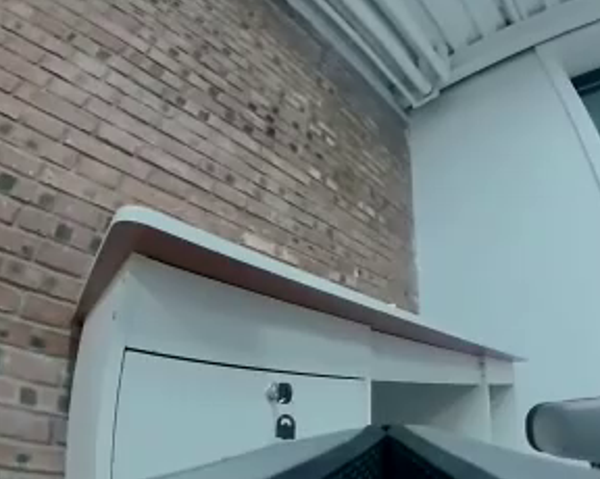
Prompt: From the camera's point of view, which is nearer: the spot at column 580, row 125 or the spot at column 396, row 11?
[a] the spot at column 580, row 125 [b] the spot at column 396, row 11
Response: a

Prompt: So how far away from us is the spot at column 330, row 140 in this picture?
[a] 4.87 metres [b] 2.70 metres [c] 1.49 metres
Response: c

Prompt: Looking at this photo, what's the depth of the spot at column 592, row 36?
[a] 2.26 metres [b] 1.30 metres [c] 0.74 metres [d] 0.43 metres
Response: b

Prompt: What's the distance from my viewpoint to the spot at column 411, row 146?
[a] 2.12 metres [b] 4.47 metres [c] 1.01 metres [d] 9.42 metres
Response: a

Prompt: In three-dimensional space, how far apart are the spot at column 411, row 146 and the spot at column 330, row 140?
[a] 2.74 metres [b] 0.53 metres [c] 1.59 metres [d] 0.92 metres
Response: d

